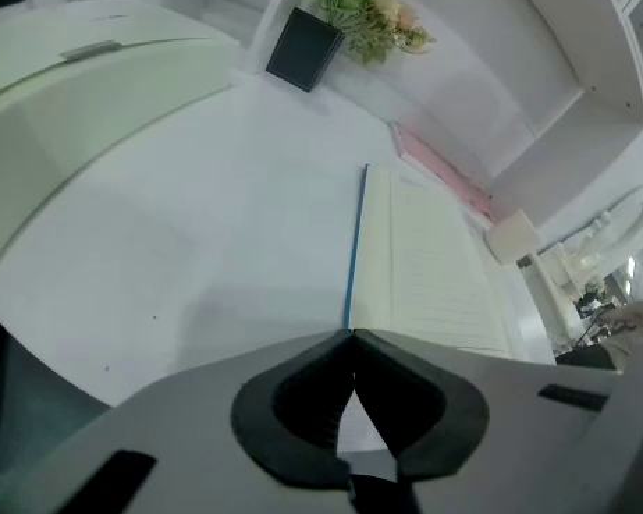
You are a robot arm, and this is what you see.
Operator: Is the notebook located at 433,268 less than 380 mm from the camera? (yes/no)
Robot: yes
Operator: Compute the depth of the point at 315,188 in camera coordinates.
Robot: 170 mm
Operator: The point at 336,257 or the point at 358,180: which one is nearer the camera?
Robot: the point at 336,257
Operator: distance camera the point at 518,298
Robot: 292 mm
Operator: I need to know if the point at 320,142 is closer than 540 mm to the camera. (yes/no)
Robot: yes
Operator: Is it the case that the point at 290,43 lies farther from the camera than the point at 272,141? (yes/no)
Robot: yes
